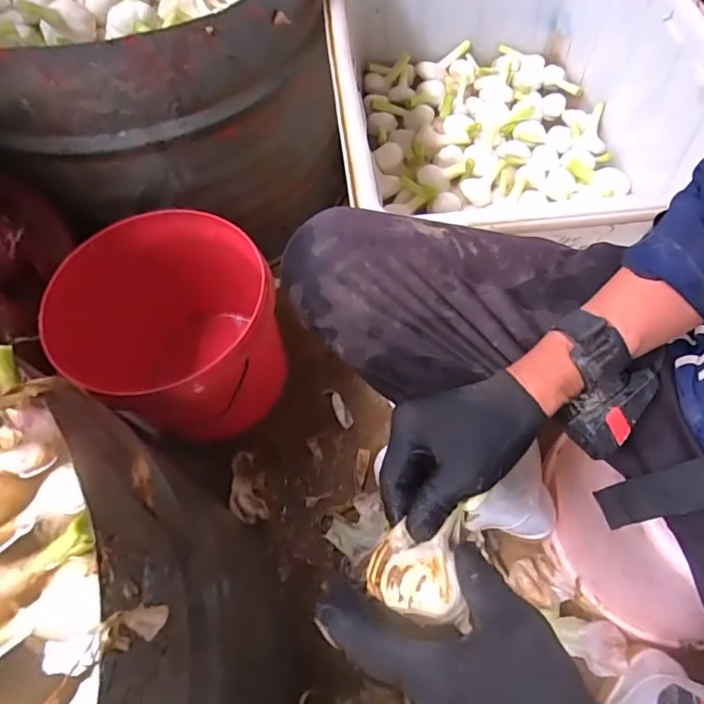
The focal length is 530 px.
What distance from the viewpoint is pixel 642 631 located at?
2.028 feet

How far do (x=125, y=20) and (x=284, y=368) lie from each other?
0.51m

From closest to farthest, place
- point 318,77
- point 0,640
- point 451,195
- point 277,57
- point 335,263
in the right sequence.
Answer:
point 0,640, point 335,263, point 277,57, point 318,77, point 451,195

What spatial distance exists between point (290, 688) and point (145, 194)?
635mm

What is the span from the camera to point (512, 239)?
0.45m

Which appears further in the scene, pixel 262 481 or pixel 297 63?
pixel 262 481

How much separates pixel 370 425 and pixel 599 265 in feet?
1.50

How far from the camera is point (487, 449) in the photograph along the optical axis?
0.33 meters

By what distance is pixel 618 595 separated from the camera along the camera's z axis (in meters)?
0.63

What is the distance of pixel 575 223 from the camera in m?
0.50

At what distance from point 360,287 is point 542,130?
2.338 ft

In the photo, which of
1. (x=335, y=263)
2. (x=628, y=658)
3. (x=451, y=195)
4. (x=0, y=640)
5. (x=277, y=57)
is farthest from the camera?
(x=451, y=195)

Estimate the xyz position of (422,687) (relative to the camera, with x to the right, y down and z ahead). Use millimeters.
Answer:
(38, 164, 277)

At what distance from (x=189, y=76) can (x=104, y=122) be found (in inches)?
4.37

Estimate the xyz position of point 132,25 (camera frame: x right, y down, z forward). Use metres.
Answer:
(-0.247, -0.375, 0.611)

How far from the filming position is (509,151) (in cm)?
90.8

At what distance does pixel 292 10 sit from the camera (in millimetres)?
661

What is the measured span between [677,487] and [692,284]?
147 millimetres

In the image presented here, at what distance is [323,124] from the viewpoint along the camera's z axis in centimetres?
85.4

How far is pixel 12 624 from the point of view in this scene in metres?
0.32

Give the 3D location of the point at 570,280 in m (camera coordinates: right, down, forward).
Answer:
(0.186, -0.061, 0.425)

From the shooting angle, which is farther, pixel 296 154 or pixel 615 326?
pixel 296 154
